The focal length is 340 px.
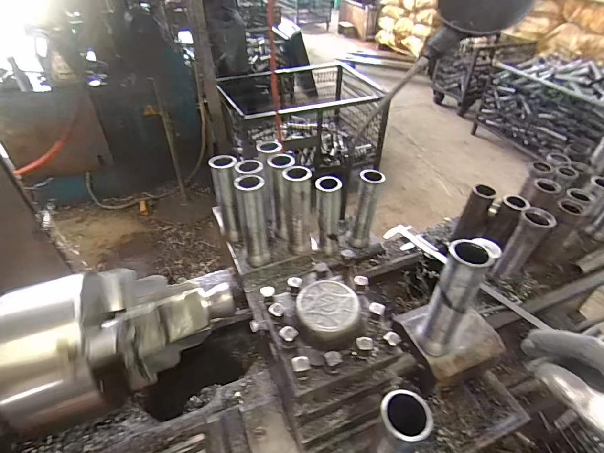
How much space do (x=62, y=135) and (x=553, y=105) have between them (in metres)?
2.95

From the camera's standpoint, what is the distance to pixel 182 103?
6.688 ft

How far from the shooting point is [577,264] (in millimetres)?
792

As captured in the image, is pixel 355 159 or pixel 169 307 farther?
pixel 355 159

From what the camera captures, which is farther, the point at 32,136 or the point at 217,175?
the point at 32,136

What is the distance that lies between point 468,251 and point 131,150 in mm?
2248

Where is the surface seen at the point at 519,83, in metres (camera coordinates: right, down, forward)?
(1.455, -0.957, 2.299)

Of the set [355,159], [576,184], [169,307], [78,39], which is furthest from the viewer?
[355,159]

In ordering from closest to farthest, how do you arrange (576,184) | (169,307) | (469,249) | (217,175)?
(469,249)
(169,307)
(217,175)
(576,184)

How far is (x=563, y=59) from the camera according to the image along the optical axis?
2220mm

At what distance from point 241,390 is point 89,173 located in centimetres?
212.3

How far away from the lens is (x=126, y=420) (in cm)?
64.4

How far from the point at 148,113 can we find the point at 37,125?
0.61 meters

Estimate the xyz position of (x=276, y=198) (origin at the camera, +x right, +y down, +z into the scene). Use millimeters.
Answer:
(-53, -60, 725)

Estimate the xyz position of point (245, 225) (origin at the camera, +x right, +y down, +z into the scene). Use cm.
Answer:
(-11.0, -0.2, 67.0)

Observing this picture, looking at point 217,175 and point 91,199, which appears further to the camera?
point 91,199

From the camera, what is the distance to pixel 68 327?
421 mm

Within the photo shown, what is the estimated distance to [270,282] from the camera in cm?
70.5

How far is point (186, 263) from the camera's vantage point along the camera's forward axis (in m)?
1.89

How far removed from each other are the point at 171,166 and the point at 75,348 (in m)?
1.95

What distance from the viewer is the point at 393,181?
236.2 cm

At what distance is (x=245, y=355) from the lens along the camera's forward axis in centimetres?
74.2

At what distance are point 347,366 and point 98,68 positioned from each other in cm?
223.6
